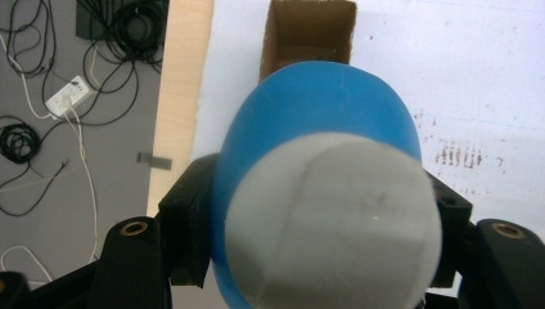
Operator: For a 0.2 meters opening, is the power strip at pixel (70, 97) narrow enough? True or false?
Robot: true
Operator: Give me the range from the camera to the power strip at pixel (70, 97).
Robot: Roughly 122.0 centimeters from the viewpoint.
